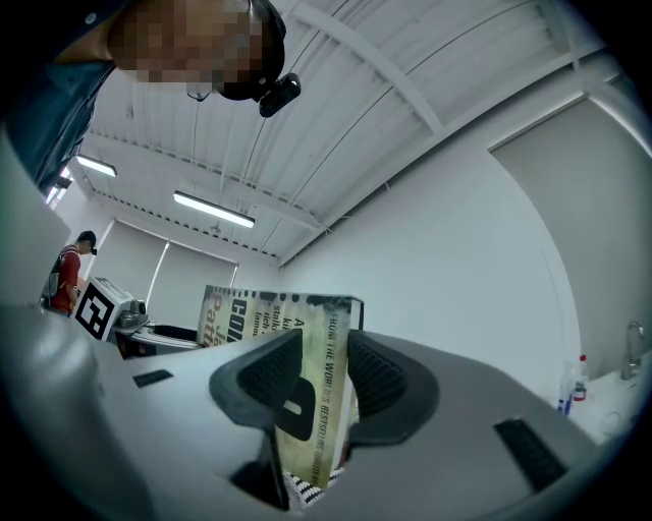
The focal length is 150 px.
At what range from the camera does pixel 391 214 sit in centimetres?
137.3

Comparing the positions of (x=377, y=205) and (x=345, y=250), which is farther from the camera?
(x=345, y=250)

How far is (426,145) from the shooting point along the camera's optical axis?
97.2 cm

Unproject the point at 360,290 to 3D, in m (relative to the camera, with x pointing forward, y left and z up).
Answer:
(1.444, -0.336, -0.335)

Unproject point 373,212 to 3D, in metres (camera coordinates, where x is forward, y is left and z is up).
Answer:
(1.597, -0.524, 0.482)

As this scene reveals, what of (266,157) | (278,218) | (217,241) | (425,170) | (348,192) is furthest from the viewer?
(217,241)

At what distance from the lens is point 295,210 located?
2061mm

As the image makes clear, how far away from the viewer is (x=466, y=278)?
2.354ft

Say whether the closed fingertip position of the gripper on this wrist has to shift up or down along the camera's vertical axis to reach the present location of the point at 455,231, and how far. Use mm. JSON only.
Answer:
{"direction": "up", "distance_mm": 218}

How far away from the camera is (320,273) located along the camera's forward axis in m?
2.150

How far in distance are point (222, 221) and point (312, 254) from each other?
1754 mm

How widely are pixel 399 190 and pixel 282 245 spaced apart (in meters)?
2.441

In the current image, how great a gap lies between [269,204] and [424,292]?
1.924 m

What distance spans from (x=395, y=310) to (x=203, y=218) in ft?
10.690

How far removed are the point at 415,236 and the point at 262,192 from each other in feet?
5.996

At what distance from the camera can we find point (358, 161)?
54.75 inches

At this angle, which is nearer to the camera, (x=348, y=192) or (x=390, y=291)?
(x=390, y=291)

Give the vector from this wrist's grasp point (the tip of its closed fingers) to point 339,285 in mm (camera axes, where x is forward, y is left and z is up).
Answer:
(1617, -170, -283)

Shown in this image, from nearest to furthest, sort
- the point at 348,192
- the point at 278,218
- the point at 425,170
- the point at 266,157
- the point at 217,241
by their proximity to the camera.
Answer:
the point at 425,170 < the point at 266,157 < the point at 348,192 < the point at 278,218 < the point at 217,241

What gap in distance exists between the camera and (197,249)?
2.725 metres

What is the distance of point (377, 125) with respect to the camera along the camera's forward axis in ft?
3.443

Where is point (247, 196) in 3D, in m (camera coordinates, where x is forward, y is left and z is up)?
(1.714, 0.976, 0.739)

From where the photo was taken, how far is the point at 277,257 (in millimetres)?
3694

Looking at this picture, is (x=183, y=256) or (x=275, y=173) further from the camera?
(x=183, y=256)

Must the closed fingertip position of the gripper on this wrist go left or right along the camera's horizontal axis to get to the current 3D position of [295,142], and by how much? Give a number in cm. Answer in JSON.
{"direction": "left", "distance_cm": 27.7}

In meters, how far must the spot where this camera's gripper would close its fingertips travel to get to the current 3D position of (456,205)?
1.266

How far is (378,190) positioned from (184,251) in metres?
3.849
